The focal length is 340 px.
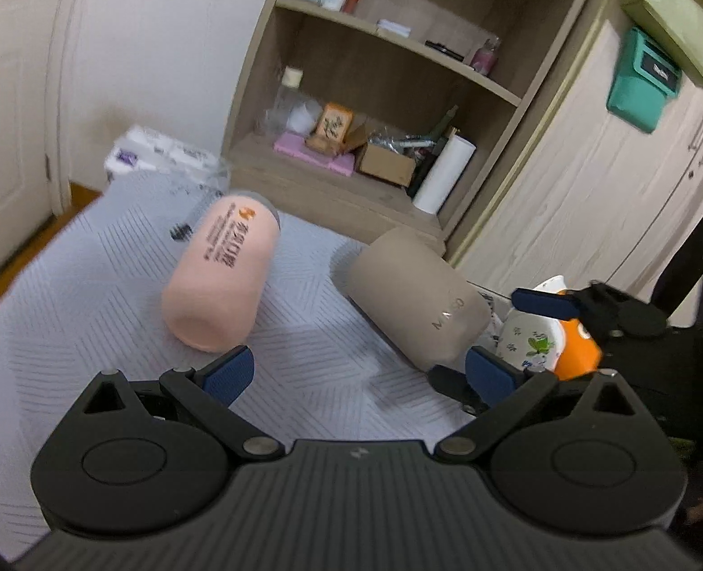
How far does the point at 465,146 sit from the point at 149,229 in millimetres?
574

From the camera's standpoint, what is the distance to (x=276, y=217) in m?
0.250

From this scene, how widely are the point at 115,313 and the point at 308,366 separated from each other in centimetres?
14.3

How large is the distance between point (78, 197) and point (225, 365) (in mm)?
1455

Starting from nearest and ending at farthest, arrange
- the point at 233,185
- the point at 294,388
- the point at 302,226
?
the point at 294,388
the point at 302,226
the point at 233,185

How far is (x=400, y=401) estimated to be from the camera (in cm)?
23.8

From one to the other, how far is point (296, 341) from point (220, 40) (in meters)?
0.909

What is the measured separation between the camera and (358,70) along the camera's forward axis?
0.689 meters

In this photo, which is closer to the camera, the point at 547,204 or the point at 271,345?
the point at 271,345

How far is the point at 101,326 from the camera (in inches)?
6.92

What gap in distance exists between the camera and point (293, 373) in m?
0.220

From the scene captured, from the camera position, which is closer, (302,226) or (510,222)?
(302,226)

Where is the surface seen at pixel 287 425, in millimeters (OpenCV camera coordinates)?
(-39, 87, 191)

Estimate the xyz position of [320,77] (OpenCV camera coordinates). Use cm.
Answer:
(-7.7, -50.5, 70.0)

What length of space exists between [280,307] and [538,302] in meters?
0.193

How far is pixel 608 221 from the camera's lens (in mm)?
527

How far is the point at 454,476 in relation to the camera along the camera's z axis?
0.051 m

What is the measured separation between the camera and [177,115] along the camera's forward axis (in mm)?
841

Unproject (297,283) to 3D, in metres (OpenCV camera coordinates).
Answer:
(-0.046, -0.001, 0.283)

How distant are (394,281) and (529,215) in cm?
44.5

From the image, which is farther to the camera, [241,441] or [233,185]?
[233,185]

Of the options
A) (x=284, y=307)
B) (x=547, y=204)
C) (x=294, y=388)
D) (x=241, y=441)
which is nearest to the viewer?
(x=241, y=441)

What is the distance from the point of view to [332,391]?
0.222 meters
